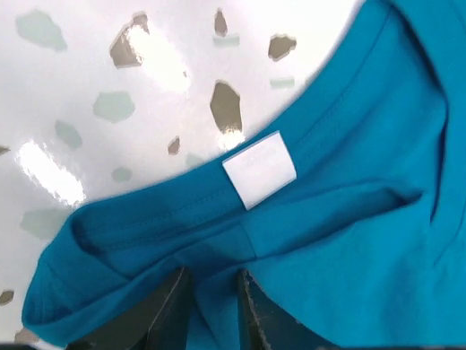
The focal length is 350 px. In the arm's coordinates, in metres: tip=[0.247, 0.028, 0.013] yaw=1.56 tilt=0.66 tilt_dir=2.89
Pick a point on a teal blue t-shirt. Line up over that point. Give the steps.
Teal blue t-shirt: at (384, 249)
Going straight down, the gripper lands at: (211, 275)
Error right in the image ≈ 0.077 m
Error up in the image ≈ 0.009 m
Image right, in the arm's axes = (cos(yaw), sin(yaw)) = (cos(1.56), sin(1.56)) = (0.011, 1.000)
Image up, in the arm's axes = (-sin(yaw), cos(yaw)) = (-1.000, 0.011)
Move = error right · image right + error up · image up = 0.077 · (0.011, 1.000) + 0.009 · (-1.000, 0.011) = (-0.008, 0.077) m
Goal = tip + move = (0.247, 0.028) + (-0.008, 0.077) = (0.239, 0.105) m
Distance to move = √((-0.008)² + 0.077²) = 0.077 m
Lined up before moving (within 0.02 m)? 0.077 ≥ 0.02, so no
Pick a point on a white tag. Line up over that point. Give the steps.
White tag: at (260, 170)
Going straight down, the gripper lands at: (211, 275)
Error right in the image ≈ 0.020 m
Error up in the image ≈ 0.044 m
Image right, in the arm's axes = (cos(yaw), sin(yaw)) = (cos(1.56), sin(1.56)) = (0.011, 1.000)
Image up, in the arm's axes = (-sin(yaw), cos(yaw)) = (-1.000, 0.011)
Move = error right · image right + error up · image up = 0.020 · (0.011, 1.000) + 0.044 · (-1.000, 0.011) = (-0.044, 0.020) m
Goal = tip + move = (0.247, 0.028) + (-0.044, 0.020) = (0.203, 0.048) m
Distance to move = √((-0.044)² + 0.020²) = 0.048 m
Lined up before moving (within 0.02 m)? 0.048 ≥ 0.02, so no
